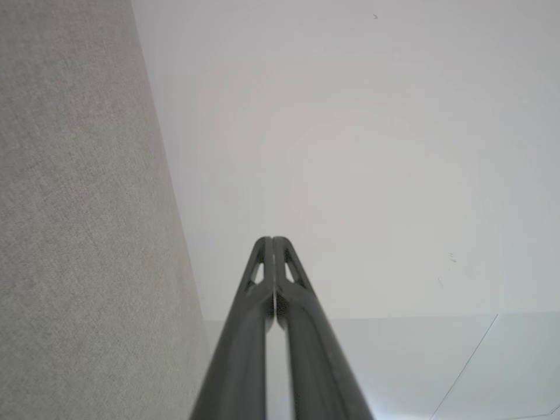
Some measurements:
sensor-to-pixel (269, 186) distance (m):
0.601
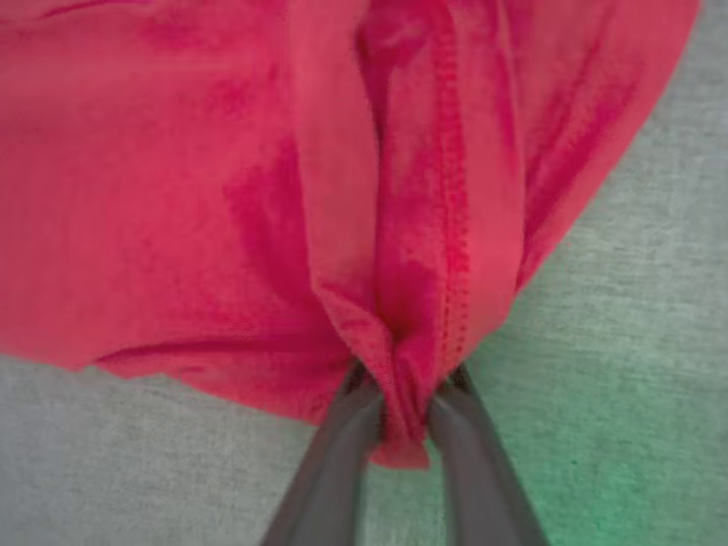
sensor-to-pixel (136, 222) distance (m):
0.100
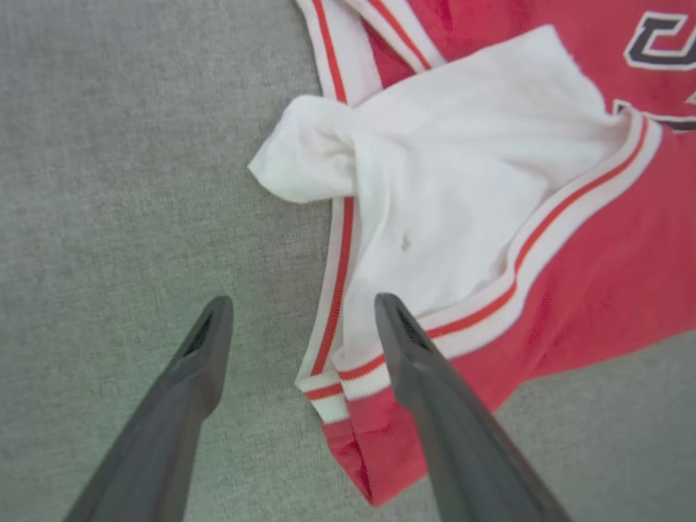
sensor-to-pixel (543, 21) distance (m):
0.169
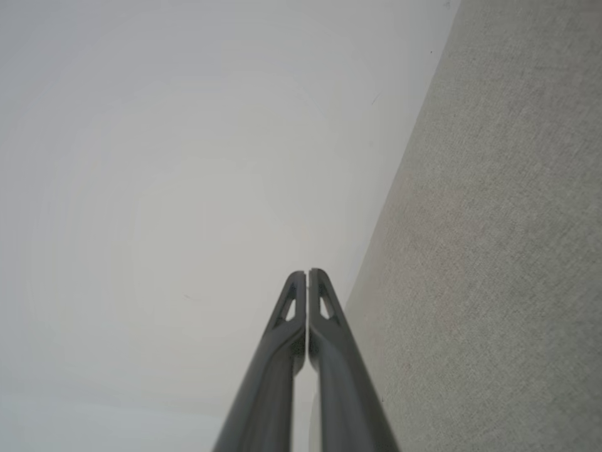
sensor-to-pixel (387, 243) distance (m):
0.370
